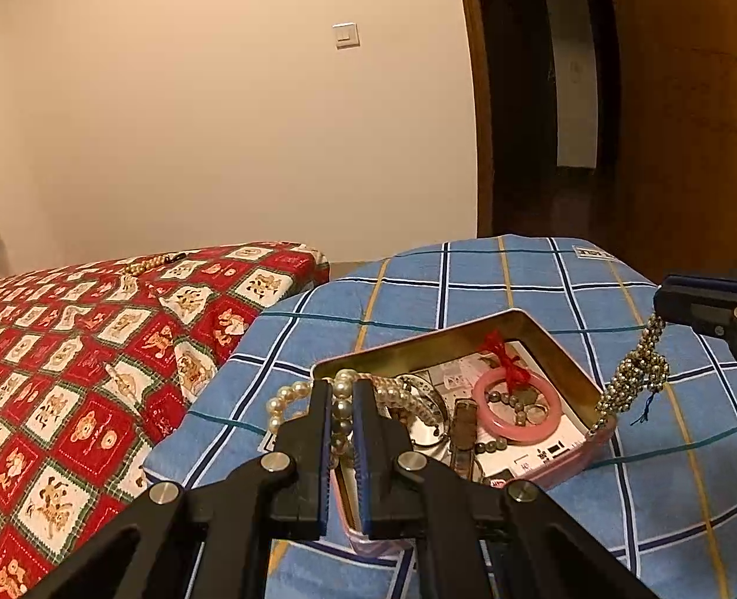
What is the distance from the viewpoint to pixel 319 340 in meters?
0.358

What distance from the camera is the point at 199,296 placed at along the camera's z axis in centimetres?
46.2

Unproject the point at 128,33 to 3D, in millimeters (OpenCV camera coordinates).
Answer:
(-1007, -1169, 978)

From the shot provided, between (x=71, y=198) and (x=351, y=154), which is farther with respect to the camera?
(x=71, y=198)

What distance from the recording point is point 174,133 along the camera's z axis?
4.109 ft

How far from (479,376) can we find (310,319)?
184 millimetres

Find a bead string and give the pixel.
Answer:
(152, 263)

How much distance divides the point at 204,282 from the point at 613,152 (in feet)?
11.106

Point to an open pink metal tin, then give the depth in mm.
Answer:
(578, 460), 193 mm

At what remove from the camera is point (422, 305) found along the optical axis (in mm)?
394

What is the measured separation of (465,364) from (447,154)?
44.82 inches

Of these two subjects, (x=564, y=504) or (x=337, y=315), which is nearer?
(x=564, y=504)

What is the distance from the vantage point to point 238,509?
59mm

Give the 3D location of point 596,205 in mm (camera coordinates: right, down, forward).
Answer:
(2015, -809, 2635)

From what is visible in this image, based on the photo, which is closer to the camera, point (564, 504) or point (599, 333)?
point (564, 504)

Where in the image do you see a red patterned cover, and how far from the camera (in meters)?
[41, 363], 0.374 meters

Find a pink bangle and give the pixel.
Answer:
(517, 430)

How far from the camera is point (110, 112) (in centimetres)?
118.5

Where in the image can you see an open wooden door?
(699,98)

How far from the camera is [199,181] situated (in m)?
1.376

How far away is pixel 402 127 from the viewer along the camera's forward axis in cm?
121.8

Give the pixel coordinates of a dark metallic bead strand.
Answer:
[631, 374]

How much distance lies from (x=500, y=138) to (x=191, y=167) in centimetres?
229.5
